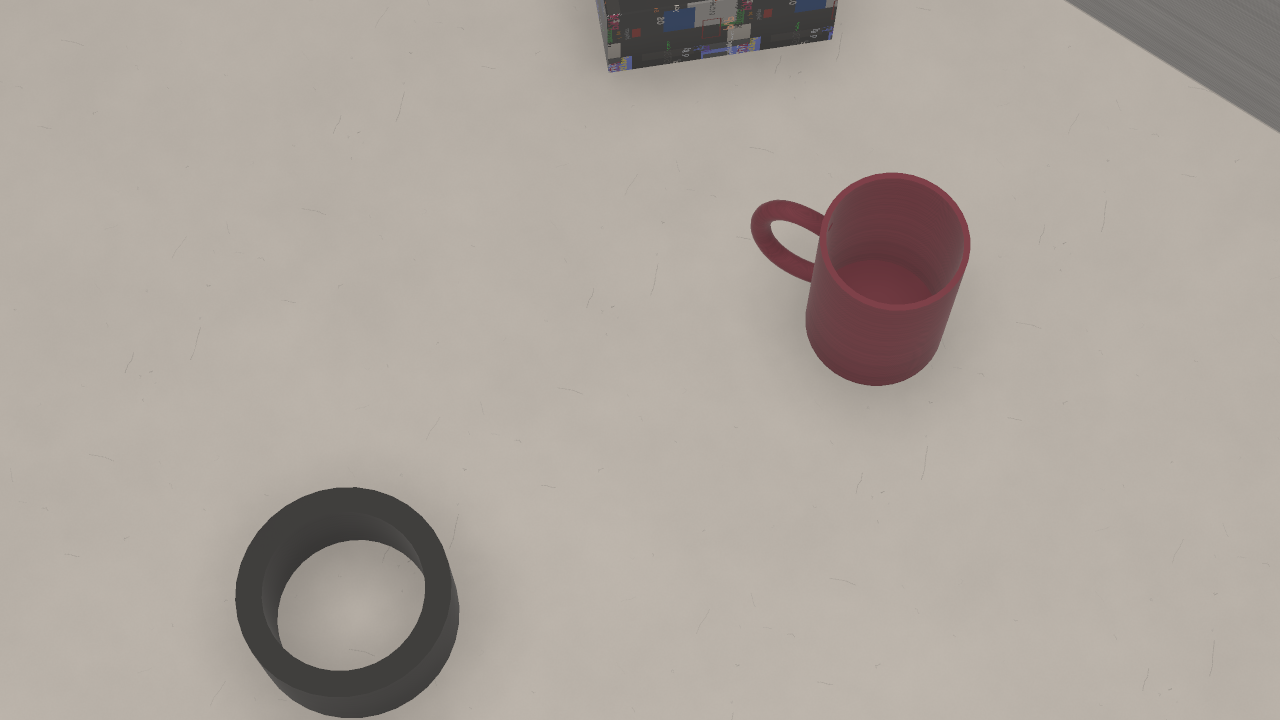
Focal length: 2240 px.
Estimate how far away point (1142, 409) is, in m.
1.12
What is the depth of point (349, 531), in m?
1.08
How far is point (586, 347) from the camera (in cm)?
113.5
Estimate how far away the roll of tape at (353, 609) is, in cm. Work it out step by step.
Real span ≈ 10.9 cm
Endpoints: (292, 502), (406, 702)
Span in pixels = sqrt((406 - 292)^2 + (702 - 502)^2) = 230 px
Depth = focal length * real span / span in pixels = 2240 * 10.9 / 230 = 106.2 cm
